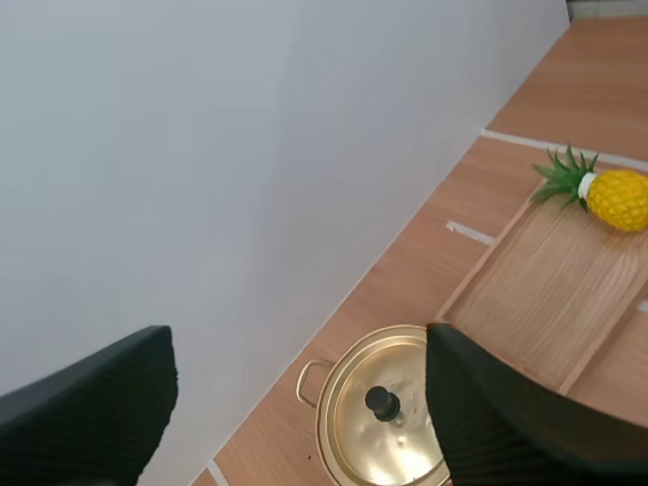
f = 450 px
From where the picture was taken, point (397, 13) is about 514 mm away.
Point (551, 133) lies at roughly 606 mm from the camera.
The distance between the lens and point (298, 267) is 574 mm.
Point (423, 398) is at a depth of 416 mm.
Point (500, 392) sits 76 mm from the camera.
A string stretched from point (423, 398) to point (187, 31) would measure 398 mm.
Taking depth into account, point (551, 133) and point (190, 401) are 594 mm apart.
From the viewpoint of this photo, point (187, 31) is 397 mm away.
